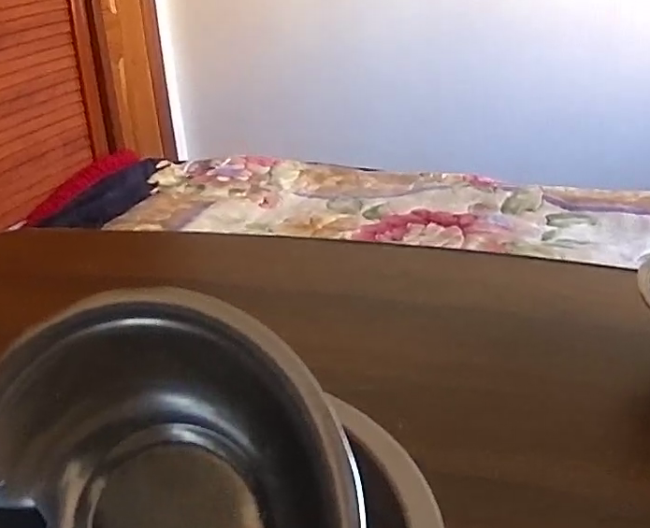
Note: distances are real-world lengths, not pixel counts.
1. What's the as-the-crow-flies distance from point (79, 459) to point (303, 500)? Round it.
Roughly 7 centimetres.
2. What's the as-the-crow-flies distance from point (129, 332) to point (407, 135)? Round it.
Roughly 211 centimetres.
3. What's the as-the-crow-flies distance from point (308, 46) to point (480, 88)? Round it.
Roughly 57 centimetres.
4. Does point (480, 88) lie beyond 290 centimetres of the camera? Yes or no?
No.
